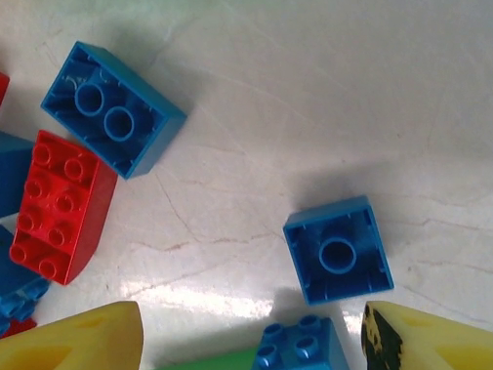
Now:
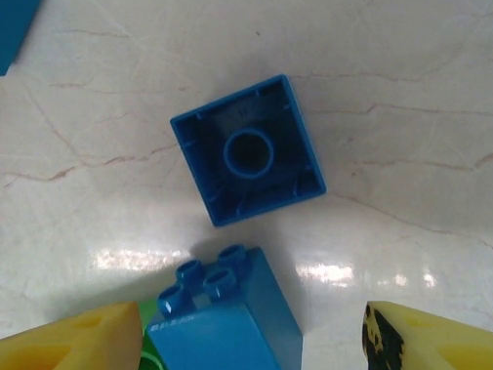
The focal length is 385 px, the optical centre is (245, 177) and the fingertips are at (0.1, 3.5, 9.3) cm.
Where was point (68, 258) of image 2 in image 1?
[172, 312]
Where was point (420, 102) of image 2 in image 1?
[463, 221]
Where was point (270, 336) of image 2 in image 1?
out of view
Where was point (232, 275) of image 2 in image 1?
[316, 342]
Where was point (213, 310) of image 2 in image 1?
[302, 369]
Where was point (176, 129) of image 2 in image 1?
[286, 234]
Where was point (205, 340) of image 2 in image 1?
out of view
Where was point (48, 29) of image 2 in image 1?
[184, 142]
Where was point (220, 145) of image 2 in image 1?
[316, 247]
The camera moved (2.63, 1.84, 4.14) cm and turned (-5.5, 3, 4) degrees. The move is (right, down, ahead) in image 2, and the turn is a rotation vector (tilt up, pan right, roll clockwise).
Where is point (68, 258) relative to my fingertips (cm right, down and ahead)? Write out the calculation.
Match in image 1: (172, 312)
Lens distortion: small
With the camera's turn undone = (172, 312) rotated by (5.5, -3, -4) degrees = (162, 278)
Parallax in x = 162 - 68 = 94 px
Pixels from centre = 162 - 245 = -83 px
Depth = (focal length · move right - pixels from centre · move ahead) / parallax = (385 · 2.63 - (-83) · 4.14) / 94 = (1012.55 - (-343.62)) / 94 = 1356.17 / 94 = 14.4 cm
Right of the camera = (x - centre x) · depth / focal length = (68 - 245) · 14.4 / 385 = -6.6 cm
Down from the camera = (y - centre y) · depth / focal length = (258 - 177) · 14.4 / 385 = 3.0 cm
From the fingertips = (right, down, depth) - fingertips = (-6.6, 3.0, 14.4) - (0.1, 3.5, 9.3) = (-6.7, -0.5, 5.1) cm
Would the fingertips close on that exact spot? no
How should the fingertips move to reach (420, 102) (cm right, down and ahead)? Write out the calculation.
Match in image 1: (463, 221)
Lens distortion: small
With the camera's turn undone = (463, 221) rotated by (5.5, -3, -4) degrees = (437, 169)
Parallax in y = 169 - 102 = 67 px
Pixels from centre = 169 - 177 = -8 px
Depth = (focal length · move down - pixels from centre · move ahead) / parallax = (385 · 1.84 - (-8) · 4.14) / 67 = (708.4 - (-33.12)) / 67 = 741.52 / 67 = 11.1 cm
Right of the camera = (x - centre x) · depth / focal length = (420 - 245) · 11.1 / 385 = 5.0 cm
Down from the camera = (y - centre y) · depth / focal length = (102 - 177) · 11.1 / 385 = -2.2 cm
From the fingertips = (right, down, depth) - fingertips = (5.0, -2.2, 11.1) - (0.1, 3.5, 9.3) = (4.9, -5.7, 1.8) cm
Would the fingertips close on that exact spot? no
